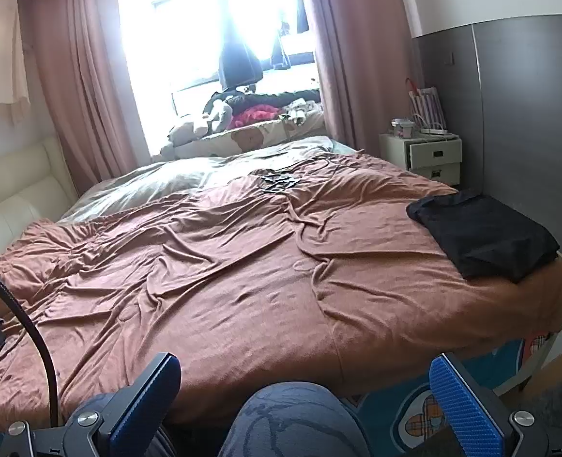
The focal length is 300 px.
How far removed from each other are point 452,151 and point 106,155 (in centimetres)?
219.0

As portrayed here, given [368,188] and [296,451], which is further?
[368,188]

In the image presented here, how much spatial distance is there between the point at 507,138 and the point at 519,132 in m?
0.103

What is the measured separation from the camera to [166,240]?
70.4 cm

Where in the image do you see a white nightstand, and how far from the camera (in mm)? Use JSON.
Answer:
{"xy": [434, 156], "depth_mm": 1662}

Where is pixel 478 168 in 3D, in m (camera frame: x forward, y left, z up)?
(1.576, -1.185, 0.405)

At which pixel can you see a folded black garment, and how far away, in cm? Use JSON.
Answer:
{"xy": [485, 234], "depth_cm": 41.6}

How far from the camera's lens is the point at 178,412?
28.8 centimetres

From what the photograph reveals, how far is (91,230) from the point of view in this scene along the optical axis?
2.979ft

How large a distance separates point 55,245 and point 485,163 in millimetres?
2090

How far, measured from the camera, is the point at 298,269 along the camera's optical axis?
461 millimetres

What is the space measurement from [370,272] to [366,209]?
260mm

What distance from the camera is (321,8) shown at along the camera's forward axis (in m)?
1.585

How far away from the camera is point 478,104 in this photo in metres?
1.430

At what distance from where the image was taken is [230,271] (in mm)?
500

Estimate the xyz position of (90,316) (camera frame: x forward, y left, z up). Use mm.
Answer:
(458, 346, -142)

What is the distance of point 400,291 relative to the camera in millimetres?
363

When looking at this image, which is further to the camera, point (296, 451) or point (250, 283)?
point (250, 283)

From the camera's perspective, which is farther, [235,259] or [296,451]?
[235,259]
